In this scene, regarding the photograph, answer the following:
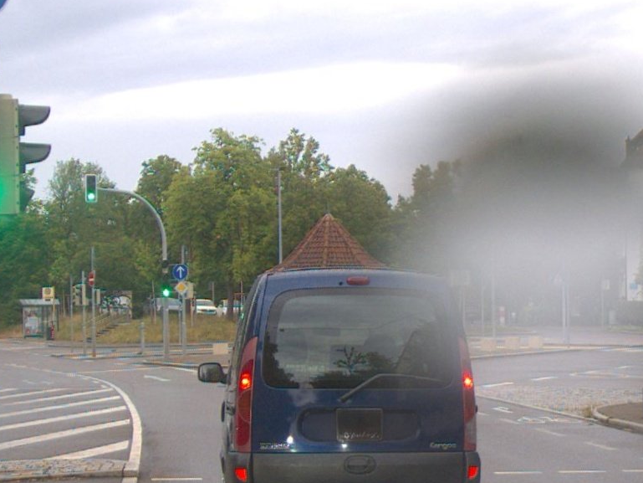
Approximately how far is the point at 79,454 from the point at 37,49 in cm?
627

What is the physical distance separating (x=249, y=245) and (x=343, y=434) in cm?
7073

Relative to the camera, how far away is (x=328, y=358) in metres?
8.43

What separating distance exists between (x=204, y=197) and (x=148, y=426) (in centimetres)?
6069

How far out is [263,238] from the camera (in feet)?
257

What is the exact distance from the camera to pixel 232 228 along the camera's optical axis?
8011 centimetres

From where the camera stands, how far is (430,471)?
25.9ft

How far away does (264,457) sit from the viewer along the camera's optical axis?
7.92 meters

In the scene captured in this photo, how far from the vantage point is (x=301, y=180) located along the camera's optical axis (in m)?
77.4

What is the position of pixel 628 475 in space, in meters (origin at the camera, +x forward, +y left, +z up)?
(12.97, -3.00, -2.17)

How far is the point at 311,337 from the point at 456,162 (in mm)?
68297

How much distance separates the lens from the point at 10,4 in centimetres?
1119

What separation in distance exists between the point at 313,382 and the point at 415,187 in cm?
6811

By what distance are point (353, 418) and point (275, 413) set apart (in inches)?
18.2

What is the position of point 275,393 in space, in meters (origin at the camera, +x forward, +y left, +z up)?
(7.93, 0.27, -0.85)

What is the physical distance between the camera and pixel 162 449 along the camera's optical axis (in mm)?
16424

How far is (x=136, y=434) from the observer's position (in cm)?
1865

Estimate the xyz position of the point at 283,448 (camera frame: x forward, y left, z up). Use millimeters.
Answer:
(7922, 220, -1158)
